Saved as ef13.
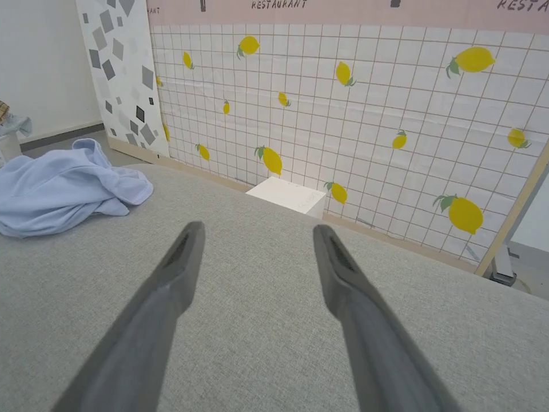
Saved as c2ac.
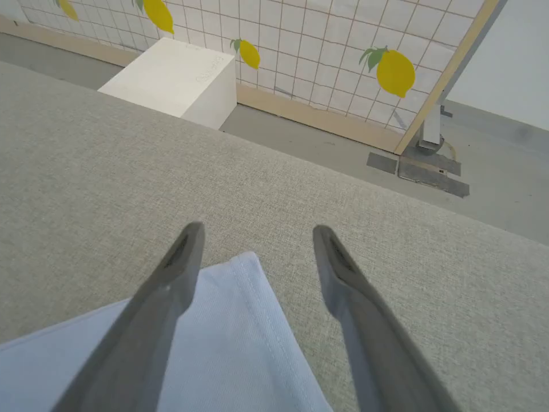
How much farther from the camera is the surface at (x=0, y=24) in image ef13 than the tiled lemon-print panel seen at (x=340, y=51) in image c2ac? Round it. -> 66 centimeters
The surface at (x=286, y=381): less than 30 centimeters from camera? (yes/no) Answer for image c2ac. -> Yes
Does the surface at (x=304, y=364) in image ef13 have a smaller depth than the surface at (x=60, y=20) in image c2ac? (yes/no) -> Yes
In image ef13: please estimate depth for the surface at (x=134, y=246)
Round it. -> ~33 centimeters
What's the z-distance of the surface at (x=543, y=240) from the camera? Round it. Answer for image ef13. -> ~86 centimeters
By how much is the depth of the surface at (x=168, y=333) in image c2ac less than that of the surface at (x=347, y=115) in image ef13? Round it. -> 75 centimeters
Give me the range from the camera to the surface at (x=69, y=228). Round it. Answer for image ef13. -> ~34 centimeters
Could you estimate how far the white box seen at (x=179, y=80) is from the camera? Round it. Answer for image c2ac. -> ~64 centimeters
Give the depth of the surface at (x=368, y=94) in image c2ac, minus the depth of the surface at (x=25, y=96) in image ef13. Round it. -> -81 centimeters
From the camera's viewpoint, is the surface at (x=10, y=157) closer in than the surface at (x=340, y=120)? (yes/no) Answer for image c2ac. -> Yes
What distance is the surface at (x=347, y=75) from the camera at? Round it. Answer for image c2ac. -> ~65 centimeters
